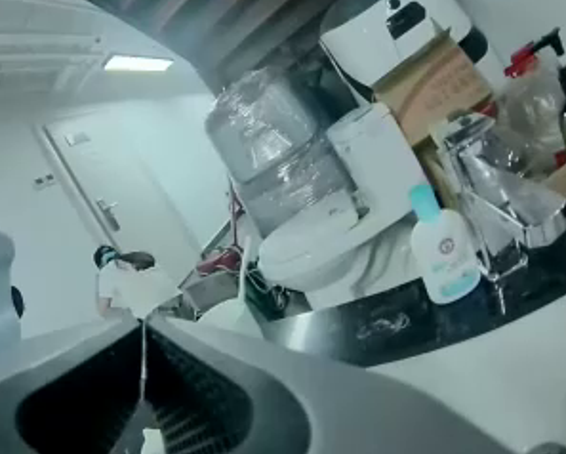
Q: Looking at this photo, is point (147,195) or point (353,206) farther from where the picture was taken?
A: Point (147,195).
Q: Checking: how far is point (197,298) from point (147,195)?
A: 5.9 ft.
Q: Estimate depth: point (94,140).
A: 7.6 ft.
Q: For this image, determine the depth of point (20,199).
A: 4.9 ft.
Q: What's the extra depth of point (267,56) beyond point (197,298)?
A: 2.3 ft.
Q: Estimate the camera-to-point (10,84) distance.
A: 4.9 ft.
